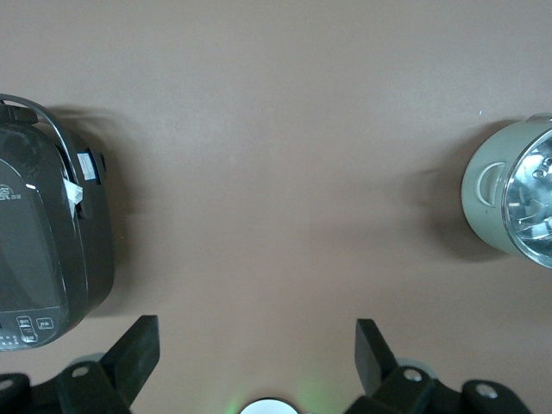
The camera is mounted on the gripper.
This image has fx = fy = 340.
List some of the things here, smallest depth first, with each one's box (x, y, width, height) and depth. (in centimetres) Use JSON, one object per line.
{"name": "black rice cooker", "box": [0, 94, 114, 257], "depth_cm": 47.3}
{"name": "white round object", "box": [461, 114, 91, 154], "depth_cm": 50.5}

